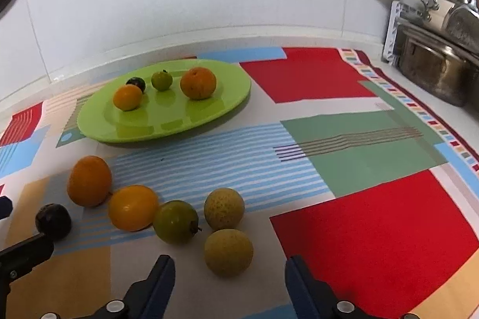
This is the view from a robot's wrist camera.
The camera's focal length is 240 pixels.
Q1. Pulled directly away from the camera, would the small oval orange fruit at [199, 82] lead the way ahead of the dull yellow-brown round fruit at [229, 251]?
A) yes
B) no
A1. A

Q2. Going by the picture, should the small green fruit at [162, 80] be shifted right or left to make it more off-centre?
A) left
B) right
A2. A

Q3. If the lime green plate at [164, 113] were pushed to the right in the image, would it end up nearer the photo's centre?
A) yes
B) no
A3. A

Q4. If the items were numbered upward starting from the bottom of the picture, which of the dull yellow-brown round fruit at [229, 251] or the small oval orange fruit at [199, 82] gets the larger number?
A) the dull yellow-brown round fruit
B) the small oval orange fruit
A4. B

